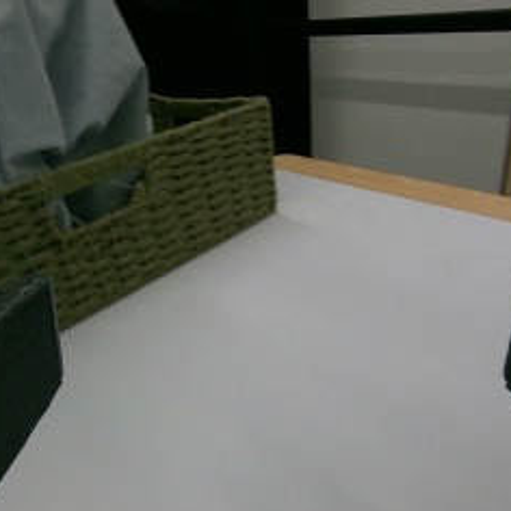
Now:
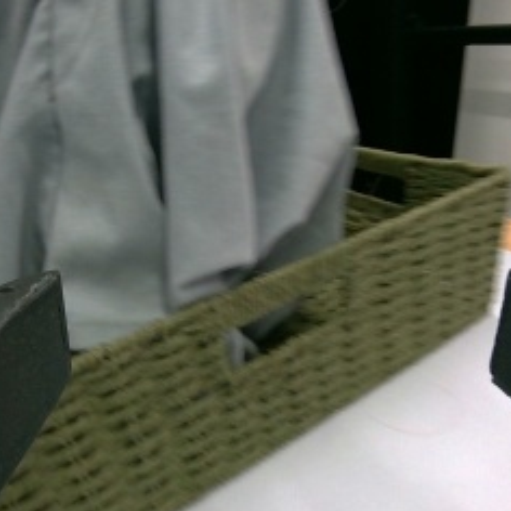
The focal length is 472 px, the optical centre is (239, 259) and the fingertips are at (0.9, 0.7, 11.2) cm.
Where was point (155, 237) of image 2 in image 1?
out of view
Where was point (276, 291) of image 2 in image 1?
[86, 172]
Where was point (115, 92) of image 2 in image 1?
out of view
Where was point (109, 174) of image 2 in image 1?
out of view
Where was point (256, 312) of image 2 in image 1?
[73, 187]
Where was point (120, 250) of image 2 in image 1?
out of view
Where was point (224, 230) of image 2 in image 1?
[34, 119]
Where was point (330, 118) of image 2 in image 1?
[115, 50]
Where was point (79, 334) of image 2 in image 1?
out of view
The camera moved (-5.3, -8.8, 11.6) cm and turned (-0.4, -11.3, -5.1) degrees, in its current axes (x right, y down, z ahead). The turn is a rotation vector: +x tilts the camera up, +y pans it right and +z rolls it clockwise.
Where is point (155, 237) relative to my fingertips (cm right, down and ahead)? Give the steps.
Same point in image 1: out of view, so can't triangulate
Estimated depth: about 21.8 cm
Right of the camera = (x - centre x) * depth / focal length = (155 - 239) * 21.8 / 472 = -3.9 cm
Down from the camera = (y - centre y) * depth / focal length = (237 - 259) * 21.8 / 472 = -1.0 cm
From the fingertips = (right, down, depth) - fingertips = (-3.9, -1.0, 21.8) - (0.9, 0.7, 11.2) = (-4.8, -1.7, 10.6) cm
Would closing now pinch that exact spot? no
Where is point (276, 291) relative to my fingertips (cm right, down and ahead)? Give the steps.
Same point in image 1: (86, 172)
Lens distortion: small
Without the rotation = (86, 172) rotated by (0.4, 11.3, 5.1) degrees = (192, 164)
Disparity in y = 164 - 291 = -127 px
Pixels from centre = 164 - 259 = -95 px
Depth = (focal length * move down - pixels from centre * move ahead) / disparity = (472 * (-8.8) - (-95) * 11.6) / (-127) = (-4153.6 - (-1102)) / (-127) = -3051.6 / (-127) = 24.0 cm
Right of the camera = (x - centre x) * depth / focal length = (276 - 239) * 24.0 / 472 = 1.9 cm
Down from the camera = (y - centre y) * depth / focal length = (291 - 259) * 24.0 / 472 = 1.6 cm
From the fingertips = (right, down, depth) - fingertips = (1.9, 1.6, 24.0) - (0.9, 0.7, 11.2) = (1.0, 0.9, 12.8) cm
Would closing now pinch that exact spot? no
